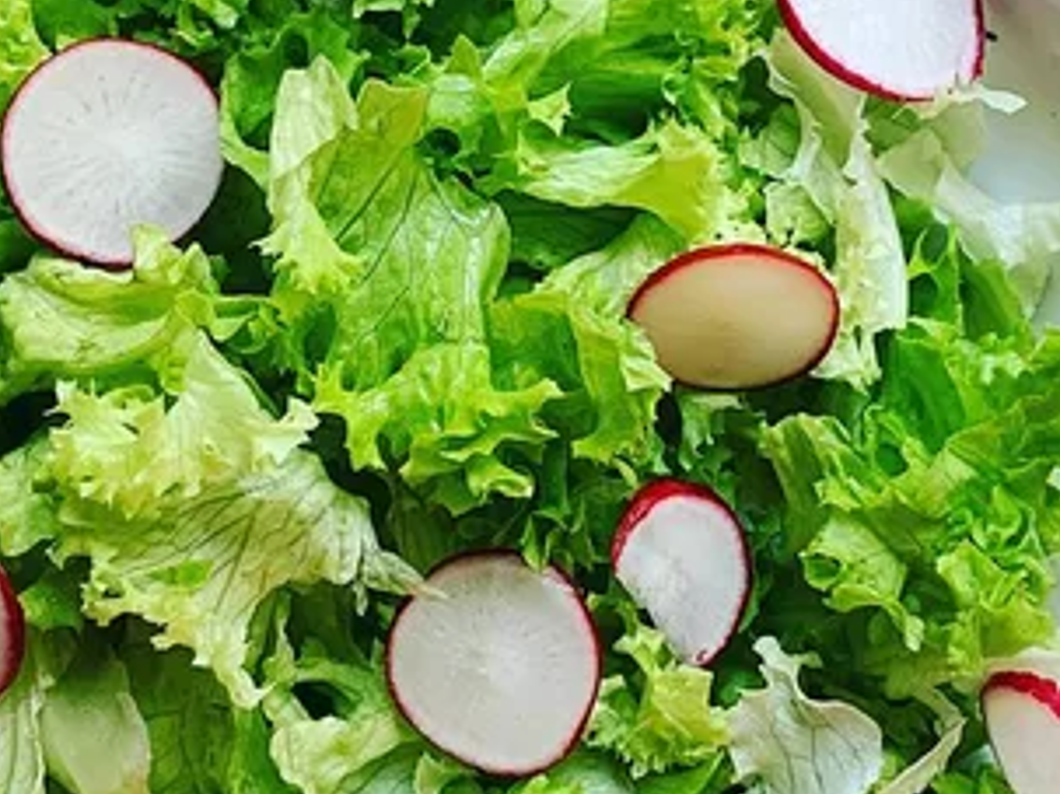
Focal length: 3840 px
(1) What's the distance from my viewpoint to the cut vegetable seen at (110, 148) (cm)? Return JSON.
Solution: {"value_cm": 53.6}
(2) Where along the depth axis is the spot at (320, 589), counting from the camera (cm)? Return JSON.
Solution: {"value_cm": 54.3}
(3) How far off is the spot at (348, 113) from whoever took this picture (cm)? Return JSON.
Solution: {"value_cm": 52.9}
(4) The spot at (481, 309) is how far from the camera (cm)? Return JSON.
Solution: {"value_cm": 53.1}
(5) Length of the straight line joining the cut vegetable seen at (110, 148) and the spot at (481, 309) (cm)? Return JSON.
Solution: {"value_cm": 5.7}
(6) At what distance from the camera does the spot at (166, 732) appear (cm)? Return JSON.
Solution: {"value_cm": 54.0}
